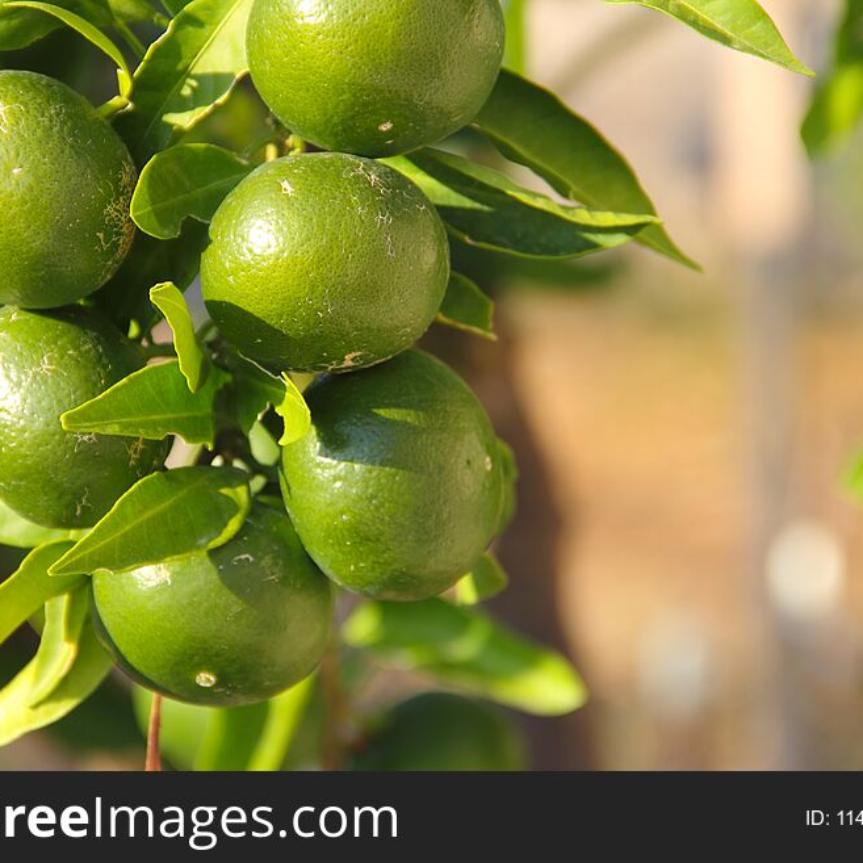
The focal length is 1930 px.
| the green lime seen at x=394, y=480 span across | 5.1 cm |
| real distance the lime with blemish seen at x=16, y=189 to the green lime seen at x=394, y=480 | 9.6 cm |
